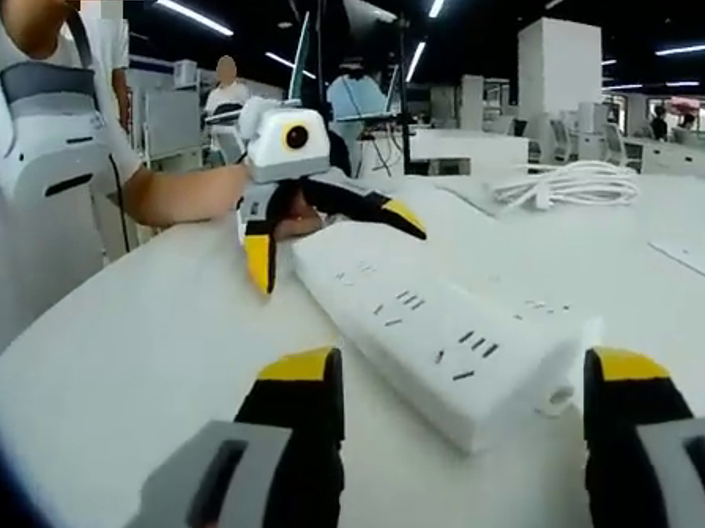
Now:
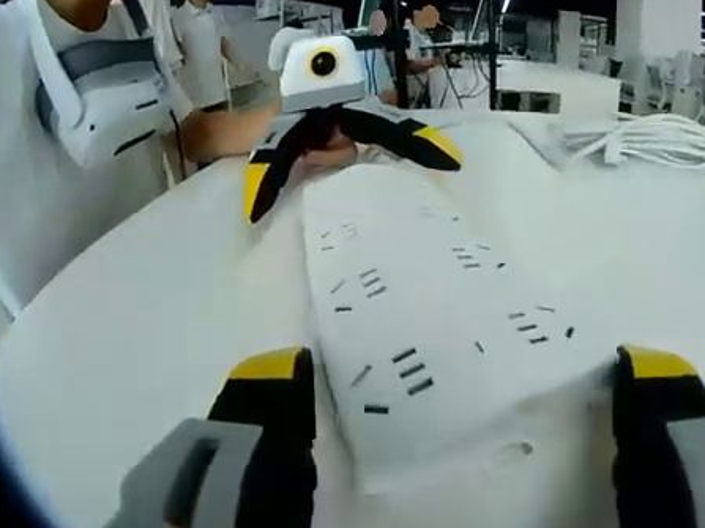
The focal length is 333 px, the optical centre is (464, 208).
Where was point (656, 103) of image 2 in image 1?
[562, 155]
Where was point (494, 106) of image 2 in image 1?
[411, 174]
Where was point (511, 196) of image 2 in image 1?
[467, 244]
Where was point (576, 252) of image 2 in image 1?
[537, 276]
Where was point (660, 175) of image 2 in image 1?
[585, 213]
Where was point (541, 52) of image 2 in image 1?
[445, 119]
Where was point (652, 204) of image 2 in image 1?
[584, 234]
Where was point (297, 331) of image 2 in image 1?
hidden
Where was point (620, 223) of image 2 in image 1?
[563, 251]
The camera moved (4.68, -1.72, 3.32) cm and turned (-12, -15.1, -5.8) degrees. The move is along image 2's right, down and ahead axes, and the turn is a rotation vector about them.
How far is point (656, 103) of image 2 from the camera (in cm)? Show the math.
Same point in image 1: (562, 155)
Lens distortion: too large to triangulate
Estimated depth ≈ 350.3 cm
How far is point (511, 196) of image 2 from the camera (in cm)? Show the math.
Same point in image 1: (467, 244)
Lens distortion: small
With the camera's turn undone = (467, 244) rotated by (12, 15.1, 5.8) degrees = (557, 178)
Shift in x = 557 - 511 = 46 px
Pixels from centre = 557 - 464 = 93 px
Depth = (focal length · move right - pixels from centre · move ahead) / shift = (333 · 4.68 - 93 · 3.32) / 46 = (1558.44 - 308.76) / 46 = 1249.68 / 46 = 27.2 cm
